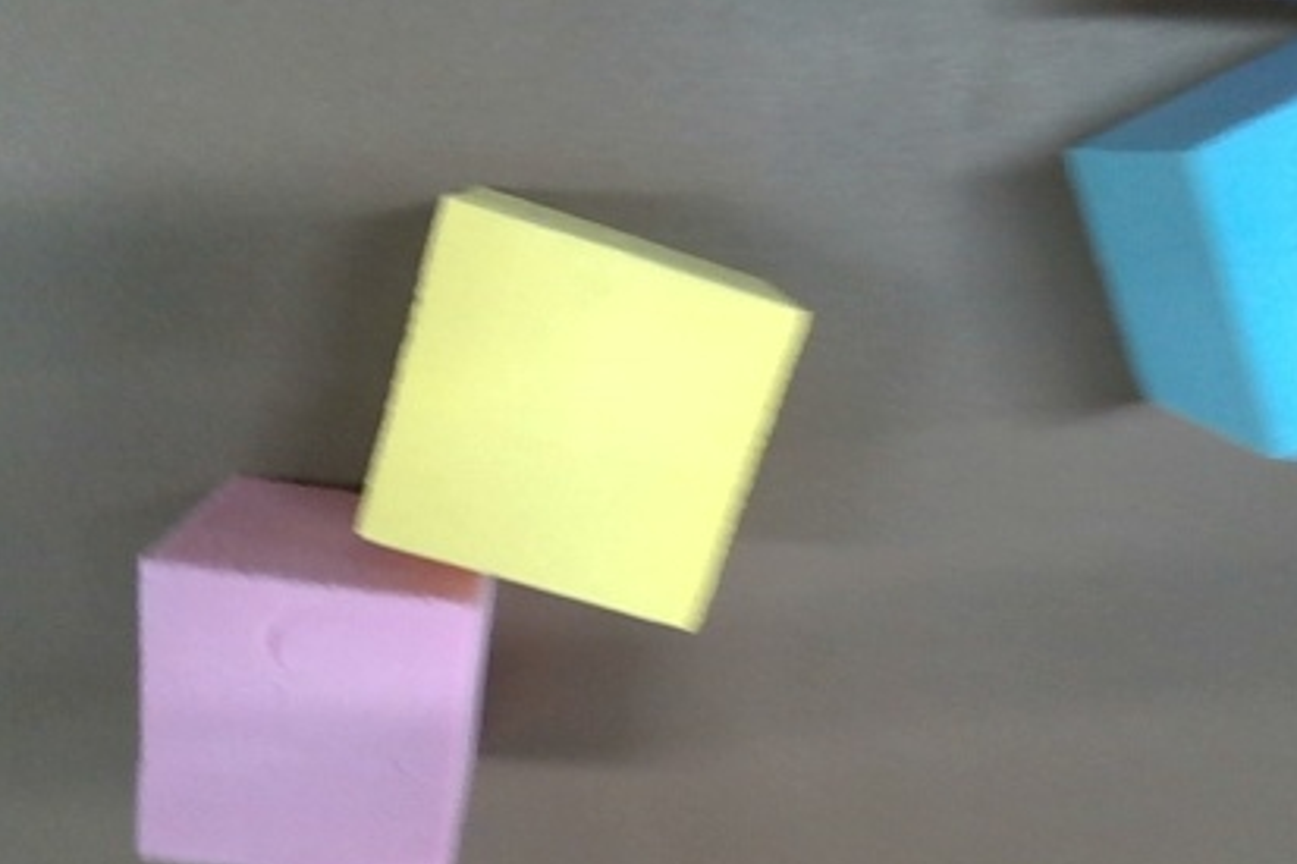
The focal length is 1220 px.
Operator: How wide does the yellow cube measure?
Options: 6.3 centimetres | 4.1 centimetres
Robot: 6.3 centimetres
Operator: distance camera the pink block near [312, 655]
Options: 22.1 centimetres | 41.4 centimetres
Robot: 22.1 centimetres
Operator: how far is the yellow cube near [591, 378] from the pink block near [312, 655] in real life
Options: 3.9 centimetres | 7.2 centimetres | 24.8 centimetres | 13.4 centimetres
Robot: 7.2 centimetres
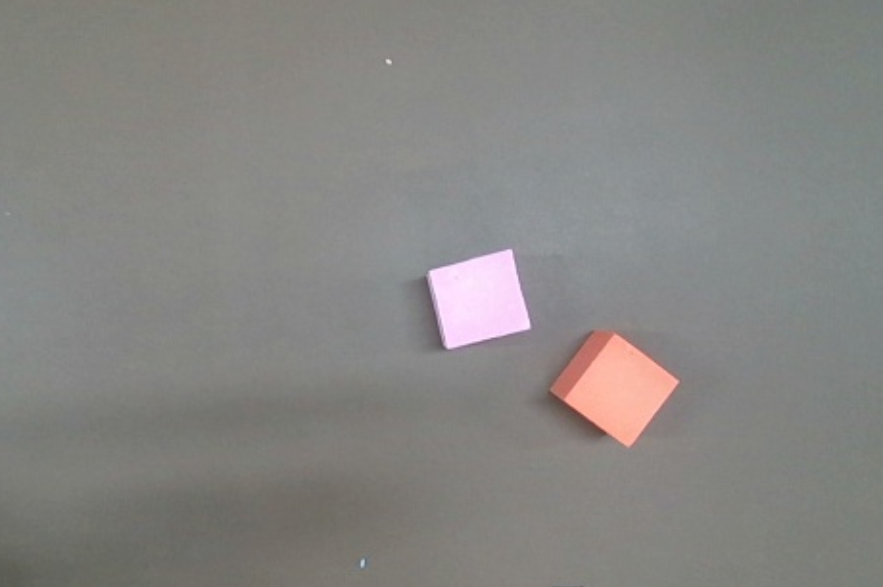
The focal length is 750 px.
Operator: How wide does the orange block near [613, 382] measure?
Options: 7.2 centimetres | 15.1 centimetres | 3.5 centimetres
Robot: 7.2 centimetres
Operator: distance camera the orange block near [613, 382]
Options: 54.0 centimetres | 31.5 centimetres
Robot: 54.0 centimetres
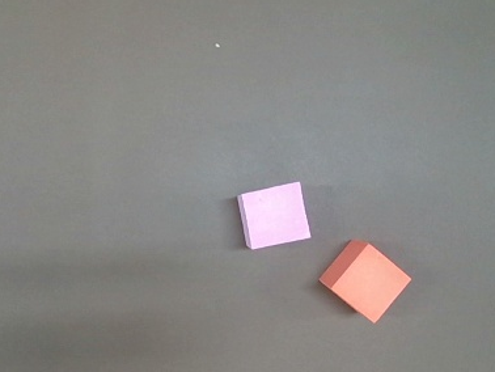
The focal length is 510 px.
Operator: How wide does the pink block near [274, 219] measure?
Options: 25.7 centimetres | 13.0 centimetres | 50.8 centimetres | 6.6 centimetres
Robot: 6.6 centimetres
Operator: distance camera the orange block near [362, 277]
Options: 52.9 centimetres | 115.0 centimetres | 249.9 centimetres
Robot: 52.9 centimetres
